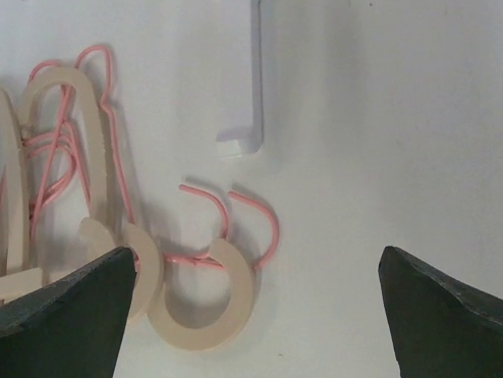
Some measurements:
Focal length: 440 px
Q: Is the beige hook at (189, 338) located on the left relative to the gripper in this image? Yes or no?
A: Yes
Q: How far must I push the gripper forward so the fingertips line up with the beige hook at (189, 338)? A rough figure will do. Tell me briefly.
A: 3 cm or so.
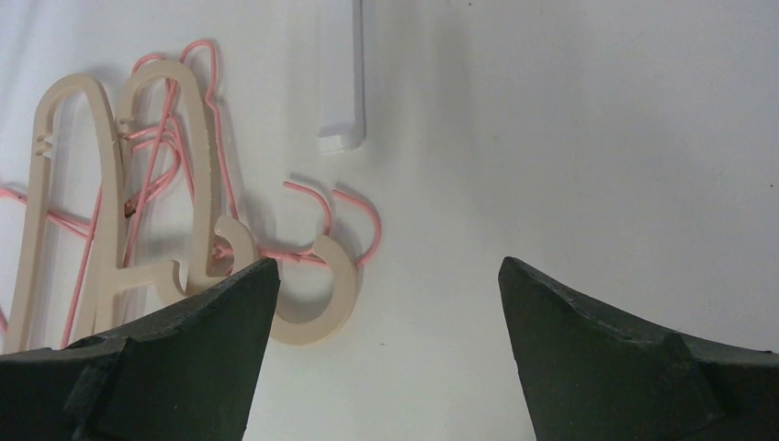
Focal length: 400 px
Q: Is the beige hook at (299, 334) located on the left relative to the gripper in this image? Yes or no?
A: Yes
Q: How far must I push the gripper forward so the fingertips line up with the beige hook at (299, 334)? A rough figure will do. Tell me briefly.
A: 3 cm or so.
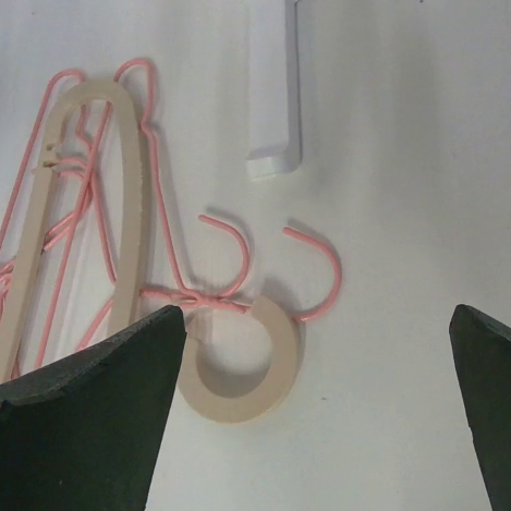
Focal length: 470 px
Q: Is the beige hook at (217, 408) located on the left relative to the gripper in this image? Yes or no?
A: Yes
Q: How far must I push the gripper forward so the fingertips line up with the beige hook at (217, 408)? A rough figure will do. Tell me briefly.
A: 3 cm or so.
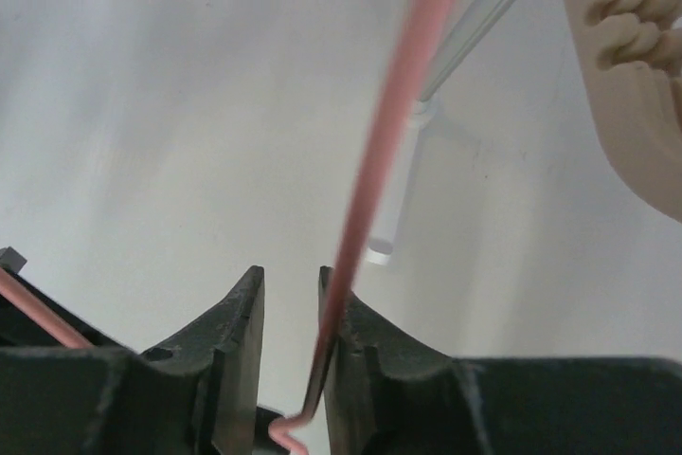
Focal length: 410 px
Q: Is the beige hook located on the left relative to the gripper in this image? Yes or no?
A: No
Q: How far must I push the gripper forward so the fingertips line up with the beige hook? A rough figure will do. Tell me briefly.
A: 3 cm or so.
